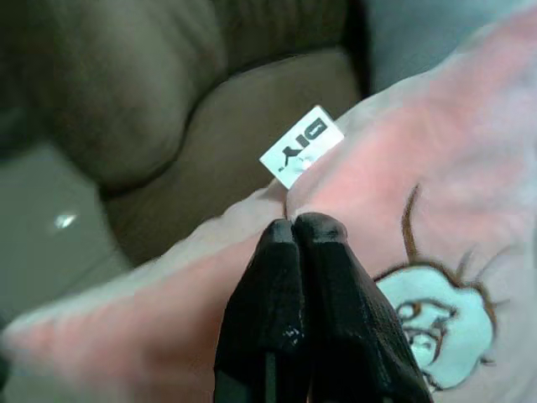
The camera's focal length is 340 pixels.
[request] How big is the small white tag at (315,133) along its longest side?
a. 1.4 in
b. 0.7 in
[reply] a.
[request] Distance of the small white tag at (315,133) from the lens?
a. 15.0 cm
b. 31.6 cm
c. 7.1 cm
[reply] a.
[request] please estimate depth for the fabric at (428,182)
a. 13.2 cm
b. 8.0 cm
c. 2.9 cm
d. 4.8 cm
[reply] a.
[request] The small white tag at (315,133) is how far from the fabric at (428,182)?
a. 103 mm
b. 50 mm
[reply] b.
